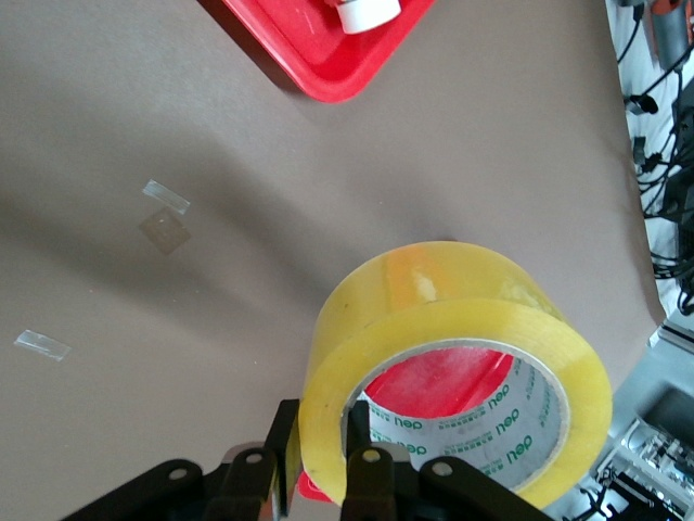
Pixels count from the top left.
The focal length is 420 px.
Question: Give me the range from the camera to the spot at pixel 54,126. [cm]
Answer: 24 cm

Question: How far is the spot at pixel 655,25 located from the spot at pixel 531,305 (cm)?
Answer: 58 cm

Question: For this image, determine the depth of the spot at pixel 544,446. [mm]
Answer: 143 mm

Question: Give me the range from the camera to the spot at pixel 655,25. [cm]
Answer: 51 cm

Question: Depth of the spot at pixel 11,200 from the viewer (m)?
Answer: 0.25 m

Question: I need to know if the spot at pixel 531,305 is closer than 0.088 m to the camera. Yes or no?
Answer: No

